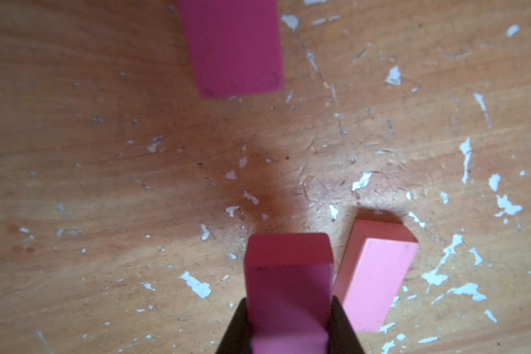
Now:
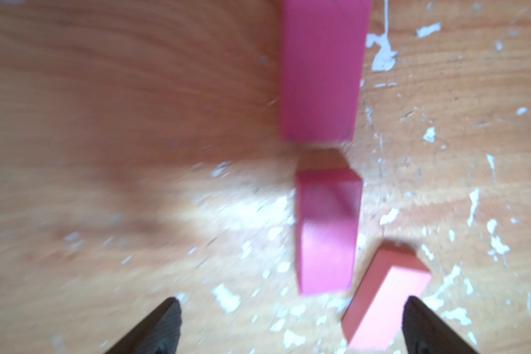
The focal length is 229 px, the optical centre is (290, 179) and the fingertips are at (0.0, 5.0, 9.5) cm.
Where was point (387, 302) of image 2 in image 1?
[370, 280]
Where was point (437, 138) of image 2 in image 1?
[404, 79]
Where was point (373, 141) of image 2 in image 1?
[323, 92]
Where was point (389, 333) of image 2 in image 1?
[379, 314]
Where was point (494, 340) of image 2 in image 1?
[519, 317]
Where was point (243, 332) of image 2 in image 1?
[223, 319]
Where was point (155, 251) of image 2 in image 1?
[110, 239]
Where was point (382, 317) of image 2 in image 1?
[368, 297]
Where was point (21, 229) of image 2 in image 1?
out of view
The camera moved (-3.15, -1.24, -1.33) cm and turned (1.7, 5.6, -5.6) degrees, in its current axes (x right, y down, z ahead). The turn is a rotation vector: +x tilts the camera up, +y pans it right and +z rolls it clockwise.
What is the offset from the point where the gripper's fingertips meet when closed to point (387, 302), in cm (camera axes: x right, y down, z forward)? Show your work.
Match in image 1: (370, 280)
Lens distortion: small
Corrected for the turn = (370, 280) rotated by (-1.7, -5.6, 5.6) degrees = (336, 292)
Shift in x = 336 - 387 = -51 px
Pixels from centre = 336 - 290 = 46 px
Depth = (focal length * move right - pixels from centre * move ahead) / shift = (229 * (-3.15) - 46 * (-1.33)) / (-51) = (-721.35 - (-61.18)) / (-51) = -660.17 / (-51) = 12.9 cm
Right of the camera ≈ 5.5 cm
Down from the camera ≈ 6.5 cm
From the fingertips = (right, down, depth) - fingertips = (5.5, 6.5, 12.9) - (0.0, 5.0, 9.5) = (5.5, 1.5, 3.4) cm
Would closing now pinch that exact spot? no
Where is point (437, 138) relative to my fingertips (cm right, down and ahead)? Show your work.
Match in image 1: (404, 79)
Lens distortion: small
Corrected for the turn = (404, 79) rotated by (-1.7, -5.6, 5.6) degrees = (384, 101)
Shift in x = 384 - 437 = -53 px
Pixels from centre = 384 - 290 = 94 px
Depth = (focal length * move right - pixels from centre * move ahead) / shift = (229 * (-3.15) - 94 * (-1.33)) / (-53) = (-721.35 - (-125.02)) / (-53) = -596.33 / (-53) = 11.3 cm
Right of the camera = (x - centre x) * depth / focal length = (437 - 290) * 11.3 / 229 = 7.3 cm
Down from the camera = (y - centre y) * depth / focal length = (138 - 179) * 11.3 / 229 = -2.0 cm
From the fingertips = (right, down, depth) - fingertips = (7.3, -2.0, 11.3) - (0.0, 5.0, 9.5) = (7.3, -7.0, 1.8) cm
Would closing now pinch that exact spot? no
